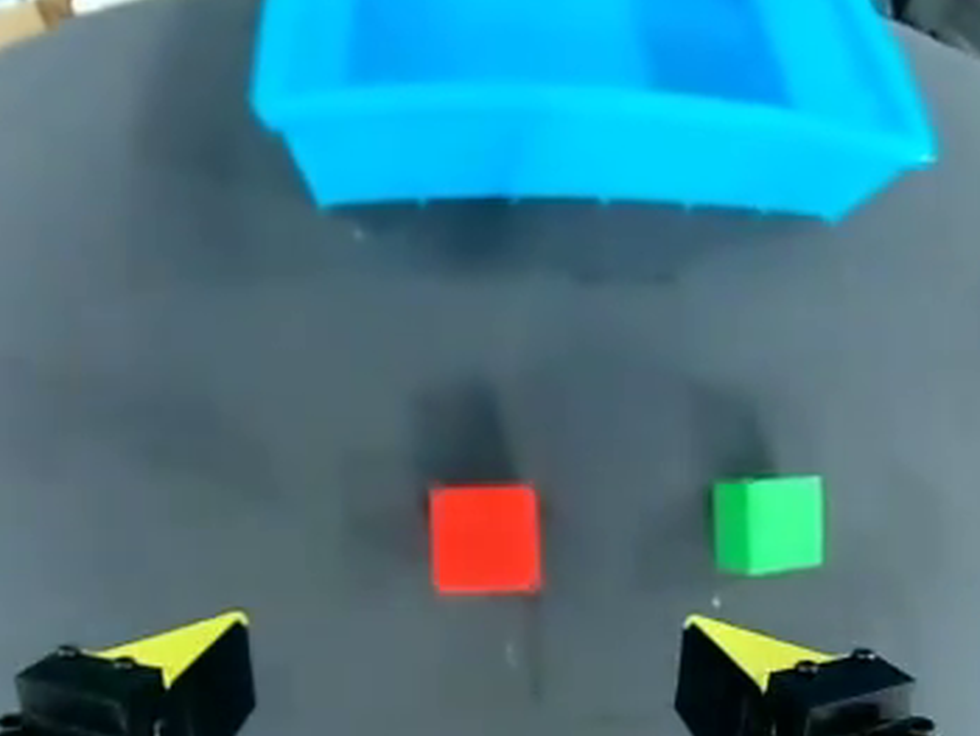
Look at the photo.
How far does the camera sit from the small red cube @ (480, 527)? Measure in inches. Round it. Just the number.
7
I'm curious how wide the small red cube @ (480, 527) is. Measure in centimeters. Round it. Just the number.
3
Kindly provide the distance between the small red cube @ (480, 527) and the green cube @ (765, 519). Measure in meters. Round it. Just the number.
0.09
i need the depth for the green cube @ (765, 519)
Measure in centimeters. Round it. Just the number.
17
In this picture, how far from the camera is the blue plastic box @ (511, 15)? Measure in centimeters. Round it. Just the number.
22
